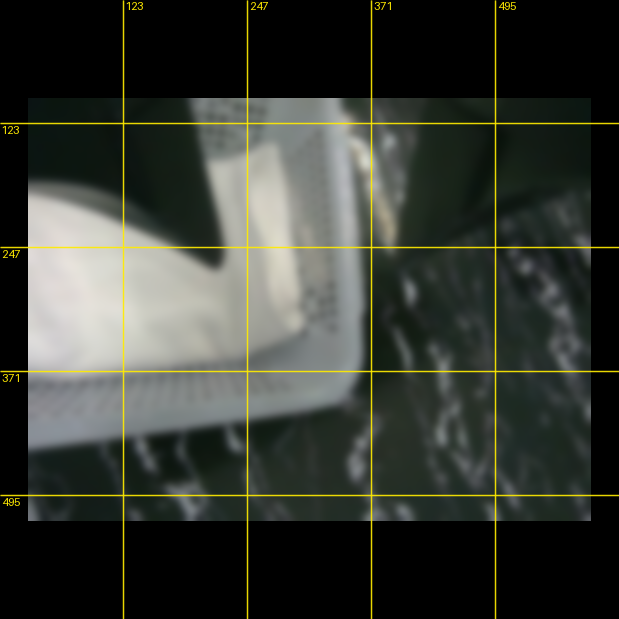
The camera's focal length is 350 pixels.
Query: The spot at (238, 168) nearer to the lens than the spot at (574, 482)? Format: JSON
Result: {"estimate": true}
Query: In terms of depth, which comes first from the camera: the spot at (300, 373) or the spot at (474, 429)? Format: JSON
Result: {"estimate": "spot at (300, 373)"}
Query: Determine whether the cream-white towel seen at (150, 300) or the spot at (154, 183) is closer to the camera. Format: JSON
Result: {"estimate": "spot at (154, 183)"}
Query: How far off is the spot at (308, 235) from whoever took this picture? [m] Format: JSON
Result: {"estimate_m": 0.286}
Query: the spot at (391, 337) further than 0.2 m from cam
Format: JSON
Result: {"estimate": true}
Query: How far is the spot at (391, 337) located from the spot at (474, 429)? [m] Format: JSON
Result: {"estimate_m": 0.148}
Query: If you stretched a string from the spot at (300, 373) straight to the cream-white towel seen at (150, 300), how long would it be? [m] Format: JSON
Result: {"estimate_m": 0.135}
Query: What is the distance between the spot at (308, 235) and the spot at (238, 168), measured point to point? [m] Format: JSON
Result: {"estimate_m": 0.087}
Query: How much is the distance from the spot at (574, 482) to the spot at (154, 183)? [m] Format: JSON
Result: {"estimate_m": 0.567}
